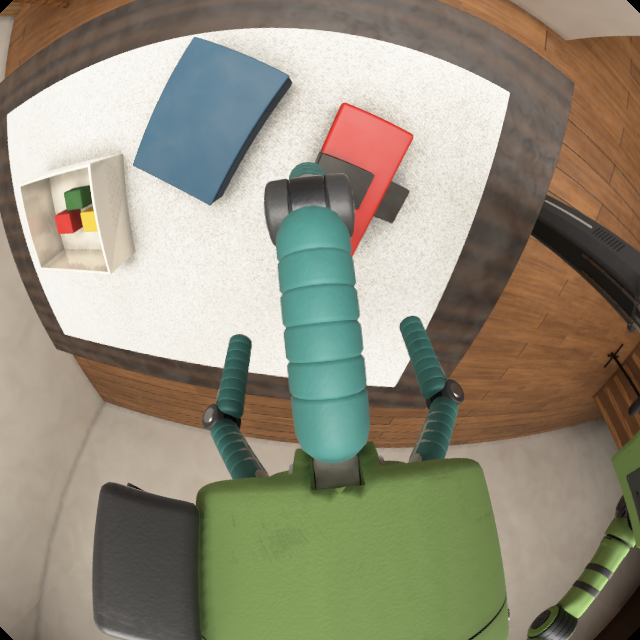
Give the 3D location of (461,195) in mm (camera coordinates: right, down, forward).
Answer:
(196, -173, 307)

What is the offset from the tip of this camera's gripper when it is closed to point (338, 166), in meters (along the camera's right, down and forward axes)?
(0.020, -0.154, 0.126)

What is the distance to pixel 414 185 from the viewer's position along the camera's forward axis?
1.002 feet

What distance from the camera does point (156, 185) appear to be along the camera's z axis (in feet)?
0.99

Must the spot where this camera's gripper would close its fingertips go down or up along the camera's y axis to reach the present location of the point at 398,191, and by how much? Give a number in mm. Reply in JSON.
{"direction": "up", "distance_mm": 142}

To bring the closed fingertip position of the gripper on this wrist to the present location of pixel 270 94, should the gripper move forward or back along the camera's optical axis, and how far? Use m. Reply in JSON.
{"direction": "forward", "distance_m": 0.073}

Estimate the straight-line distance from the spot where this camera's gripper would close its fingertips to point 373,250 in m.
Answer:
0.26

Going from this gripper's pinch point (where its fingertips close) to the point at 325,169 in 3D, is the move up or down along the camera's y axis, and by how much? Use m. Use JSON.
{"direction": "up", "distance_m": 0.150}

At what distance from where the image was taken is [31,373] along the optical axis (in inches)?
48.07

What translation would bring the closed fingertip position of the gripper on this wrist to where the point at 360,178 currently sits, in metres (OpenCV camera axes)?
(0.046, -0.147, 0.140)

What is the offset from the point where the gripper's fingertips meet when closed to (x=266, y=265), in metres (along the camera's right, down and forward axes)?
(-0.081, -0.068, 0.257)

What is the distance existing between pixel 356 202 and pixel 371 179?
33 mm

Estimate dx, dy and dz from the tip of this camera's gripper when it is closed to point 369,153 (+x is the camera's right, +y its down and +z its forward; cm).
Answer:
(5.5, -17.2, 12.3)

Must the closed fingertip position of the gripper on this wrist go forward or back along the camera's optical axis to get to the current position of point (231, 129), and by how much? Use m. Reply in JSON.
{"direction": "forward", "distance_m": 0.096}

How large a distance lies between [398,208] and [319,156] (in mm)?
118

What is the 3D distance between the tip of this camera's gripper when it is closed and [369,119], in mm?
232

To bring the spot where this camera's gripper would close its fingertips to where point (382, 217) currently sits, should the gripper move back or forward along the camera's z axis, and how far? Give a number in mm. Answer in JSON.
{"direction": "forward", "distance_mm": 179}

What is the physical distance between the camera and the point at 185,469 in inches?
78.76

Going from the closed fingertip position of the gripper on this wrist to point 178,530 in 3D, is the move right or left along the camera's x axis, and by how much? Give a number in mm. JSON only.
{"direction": "left", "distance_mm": 27}

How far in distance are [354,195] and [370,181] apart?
0.03 metres
